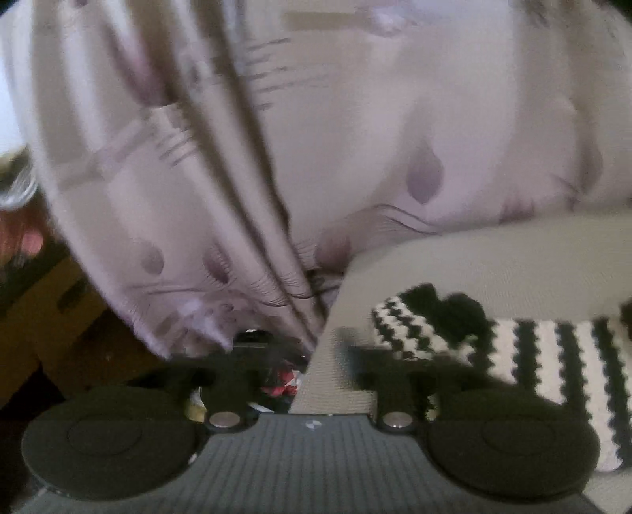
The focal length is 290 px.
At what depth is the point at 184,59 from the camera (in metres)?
0.28

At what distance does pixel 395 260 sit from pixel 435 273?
70 mm

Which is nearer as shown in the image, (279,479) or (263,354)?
(279,479)

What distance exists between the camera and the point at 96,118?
41.2cm

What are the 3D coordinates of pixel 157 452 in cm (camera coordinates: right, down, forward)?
(-3.1, 3.9, 4.4)

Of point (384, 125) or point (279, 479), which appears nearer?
point (279, 479)

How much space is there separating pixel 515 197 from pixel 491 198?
37 mm

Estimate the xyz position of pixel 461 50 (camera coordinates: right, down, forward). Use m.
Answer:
(0.183, -0.256, 0.254)

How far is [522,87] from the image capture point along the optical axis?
0.820 feet

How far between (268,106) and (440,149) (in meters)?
0.22

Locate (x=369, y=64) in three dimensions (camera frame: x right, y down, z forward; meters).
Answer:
(0.068, -0.228, 0.282)

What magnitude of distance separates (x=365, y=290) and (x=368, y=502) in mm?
326

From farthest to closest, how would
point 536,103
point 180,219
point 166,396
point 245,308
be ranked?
point 245,308 → point 180,219 → point 536,103 → point 166,396

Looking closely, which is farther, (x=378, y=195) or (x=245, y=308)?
(x=245, y=308)

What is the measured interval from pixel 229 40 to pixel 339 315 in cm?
34.1

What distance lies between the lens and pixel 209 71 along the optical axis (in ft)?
0.91

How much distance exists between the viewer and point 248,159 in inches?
13.02

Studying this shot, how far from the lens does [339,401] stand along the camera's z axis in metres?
0.23

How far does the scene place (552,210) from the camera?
31.3 centimetres

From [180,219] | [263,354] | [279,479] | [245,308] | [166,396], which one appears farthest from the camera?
[245,308]

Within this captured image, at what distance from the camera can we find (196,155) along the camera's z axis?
1.129 feet

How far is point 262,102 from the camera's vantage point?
0.933ft

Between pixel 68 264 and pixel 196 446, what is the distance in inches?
23.37
